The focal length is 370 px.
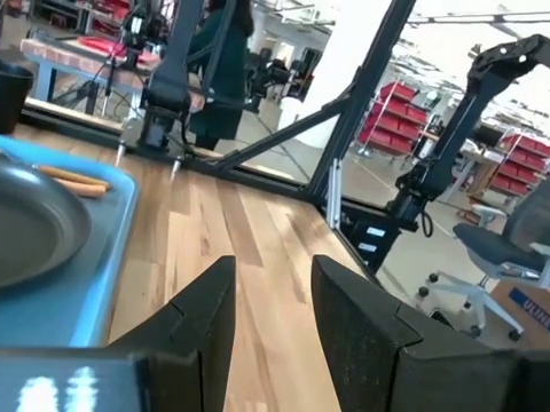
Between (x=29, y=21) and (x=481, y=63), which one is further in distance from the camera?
(x=29, y=21)

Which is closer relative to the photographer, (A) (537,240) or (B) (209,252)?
(B) (209,252)

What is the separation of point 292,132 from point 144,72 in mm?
1154

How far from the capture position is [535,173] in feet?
16.955

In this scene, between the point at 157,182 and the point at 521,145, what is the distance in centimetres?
571.6

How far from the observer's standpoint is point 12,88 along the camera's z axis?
53.0cm

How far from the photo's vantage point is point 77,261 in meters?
0.367

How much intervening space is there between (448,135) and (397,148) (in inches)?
190.98

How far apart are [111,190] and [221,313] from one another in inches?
20.34

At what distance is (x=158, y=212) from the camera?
536mm

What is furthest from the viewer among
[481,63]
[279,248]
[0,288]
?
[481,63]

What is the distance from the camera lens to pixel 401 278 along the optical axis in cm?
295.5

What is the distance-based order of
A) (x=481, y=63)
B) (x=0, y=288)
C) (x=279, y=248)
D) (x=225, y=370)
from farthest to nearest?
(x=481, y=63)
(x=279, y=248)
(x=0, y=288)
(x=225, y=370)

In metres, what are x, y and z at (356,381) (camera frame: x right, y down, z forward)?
(0.017, 0.036, 0.077)

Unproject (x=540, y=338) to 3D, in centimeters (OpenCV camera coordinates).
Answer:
(188.9, 94.9, 278.5)

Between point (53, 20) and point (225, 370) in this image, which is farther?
point (53, 20)

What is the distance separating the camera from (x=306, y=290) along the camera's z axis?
0.499 metres

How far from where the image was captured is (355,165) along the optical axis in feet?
15.951

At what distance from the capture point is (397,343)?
0.062 meters

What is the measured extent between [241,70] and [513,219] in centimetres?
228.4

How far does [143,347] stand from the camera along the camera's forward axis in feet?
0.183

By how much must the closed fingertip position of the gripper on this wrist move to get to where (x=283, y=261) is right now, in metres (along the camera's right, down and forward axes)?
(0.010, 0.062, 0.439)

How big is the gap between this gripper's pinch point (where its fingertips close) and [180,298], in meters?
0.040

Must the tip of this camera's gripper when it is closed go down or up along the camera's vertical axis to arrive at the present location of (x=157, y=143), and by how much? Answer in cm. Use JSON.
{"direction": "up", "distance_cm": 14.2}

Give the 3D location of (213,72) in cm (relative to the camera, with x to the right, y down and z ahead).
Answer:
(-29.4, -63.2, 174.3)

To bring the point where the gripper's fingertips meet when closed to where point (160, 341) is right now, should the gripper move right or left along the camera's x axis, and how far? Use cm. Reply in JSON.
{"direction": "left", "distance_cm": 1.9}

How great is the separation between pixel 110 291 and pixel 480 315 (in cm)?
309.3
